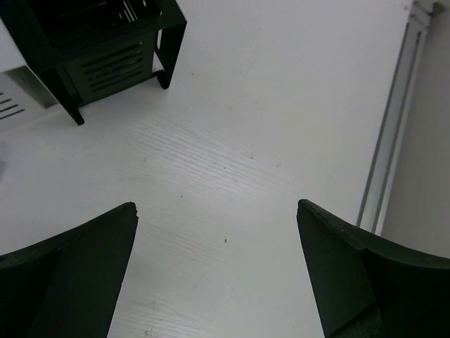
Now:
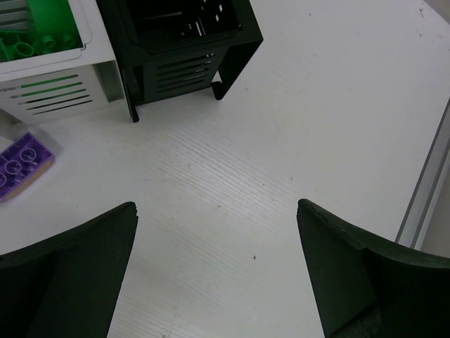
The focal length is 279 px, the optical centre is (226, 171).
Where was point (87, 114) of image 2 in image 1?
[27, 124]
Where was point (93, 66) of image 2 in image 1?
[6, 74]
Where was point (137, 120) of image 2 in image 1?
[82, 122]
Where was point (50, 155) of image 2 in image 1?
out of view
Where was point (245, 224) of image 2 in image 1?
[212, 210]
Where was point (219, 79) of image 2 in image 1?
[162, 68]
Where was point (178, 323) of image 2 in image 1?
[158, 316]
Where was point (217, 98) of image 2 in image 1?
[164, 88]
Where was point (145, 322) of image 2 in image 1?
[125, 321]
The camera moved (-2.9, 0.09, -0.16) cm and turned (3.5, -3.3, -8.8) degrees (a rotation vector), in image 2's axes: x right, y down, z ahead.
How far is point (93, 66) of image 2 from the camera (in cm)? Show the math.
In image 1: (6, 74)
Lens distortion: small
Without the rotation = (6, 74) rotated by (-3.5, 3.3, 8.8) degrees = (50, 67)
Disparity in x = 50 − 93 = -43 px
Pixels from centre = 50 − 226 = -176 px
Depth = (focal length × move right − pixels from centre × move ahead) / disparity = (279 × (-2.9) − (-176) × (-0.16)) / (-43) = (-809.1 − 28.16) / (-43) = -837.26 / (-43) = 19.5 cm
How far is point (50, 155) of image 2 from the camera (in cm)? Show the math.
In image 1: out of view, so can't triangulate
Estimated depth ≈ 26.1 cm
